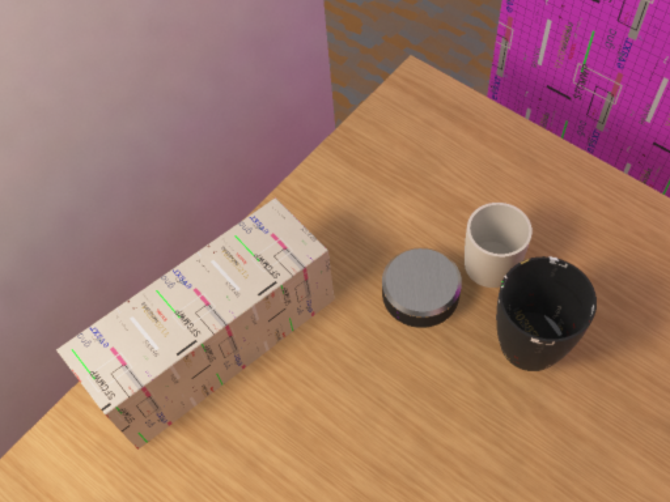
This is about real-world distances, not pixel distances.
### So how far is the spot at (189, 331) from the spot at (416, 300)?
0.237 meters.

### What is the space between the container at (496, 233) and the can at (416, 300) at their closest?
0.014 meters.

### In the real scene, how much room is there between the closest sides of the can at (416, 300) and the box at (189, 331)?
0.052 meters.

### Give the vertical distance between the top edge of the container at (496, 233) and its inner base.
0.068 meters.

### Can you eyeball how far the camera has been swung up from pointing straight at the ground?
32°.

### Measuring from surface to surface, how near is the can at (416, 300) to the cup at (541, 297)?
0.047 meters.

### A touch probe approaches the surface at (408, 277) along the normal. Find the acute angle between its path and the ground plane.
90°.

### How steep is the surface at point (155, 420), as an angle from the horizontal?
90°.

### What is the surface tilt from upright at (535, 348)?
3°.

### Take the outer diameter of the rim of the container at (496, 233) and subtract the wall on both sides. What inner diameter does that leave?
0.061 meters.

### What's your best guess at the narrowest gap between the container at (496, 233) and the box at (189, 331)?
0.147 meters.

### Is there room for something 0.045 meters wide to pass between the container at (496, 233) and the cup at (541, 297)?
No.

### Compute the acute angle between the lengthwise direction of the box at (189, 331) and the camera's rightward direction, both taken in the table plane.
40°.

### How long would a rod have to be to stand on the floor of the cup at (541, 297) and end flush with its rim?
0.093 meters.

